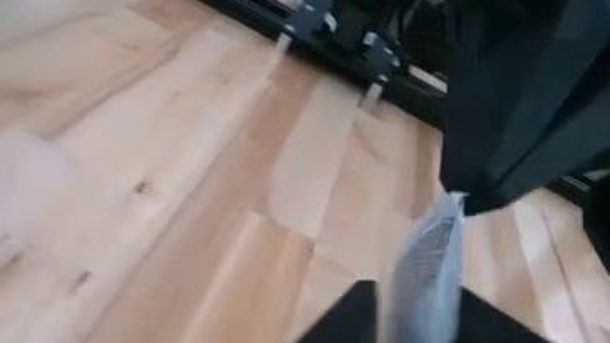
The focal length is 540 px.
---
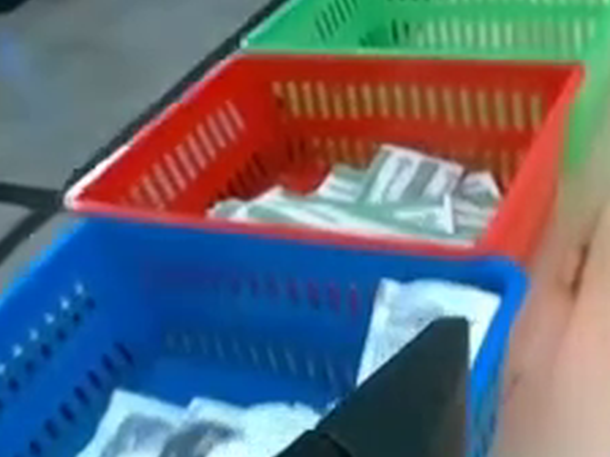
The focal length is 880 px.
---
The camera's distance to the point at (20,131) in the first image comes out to 30 cm.
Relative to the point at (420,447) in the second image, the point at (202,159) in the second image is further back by 29 cm.
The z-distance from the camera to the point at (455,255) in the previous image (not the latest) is 9 cm.
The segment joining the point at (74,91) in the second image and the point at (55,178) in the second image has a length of 48 cm.
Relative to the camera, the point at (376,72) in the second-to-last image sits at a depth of 57 cm.
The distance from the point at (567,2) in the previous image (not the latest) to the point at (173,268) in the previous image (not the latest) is 21 cm.
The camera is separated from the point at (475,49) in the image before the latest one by 12 cm.
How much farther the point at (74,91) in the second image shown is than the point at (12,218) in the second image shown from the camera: 50 cm.
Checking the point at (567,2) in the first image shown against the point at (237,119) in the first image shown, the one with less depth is the point at (567,2) in the first image shown.
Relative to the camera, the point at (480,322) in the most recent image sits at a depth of 22 cm.
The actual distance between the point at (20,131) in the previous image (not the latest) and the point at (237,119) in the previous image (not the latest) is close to 15 cm.
